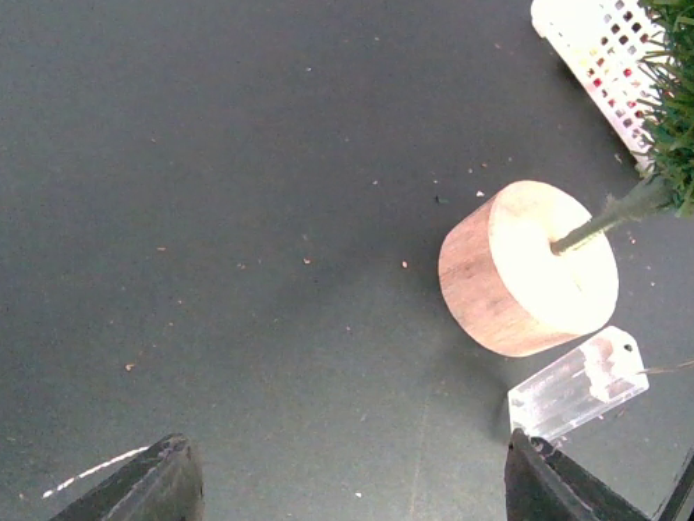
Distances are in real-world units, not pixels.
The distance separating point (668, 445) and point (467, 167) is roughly 22.7 cm.
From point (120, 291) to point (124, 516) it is 20.0 cm.
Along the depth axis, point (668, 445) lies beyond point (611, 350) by 9.2 cm.
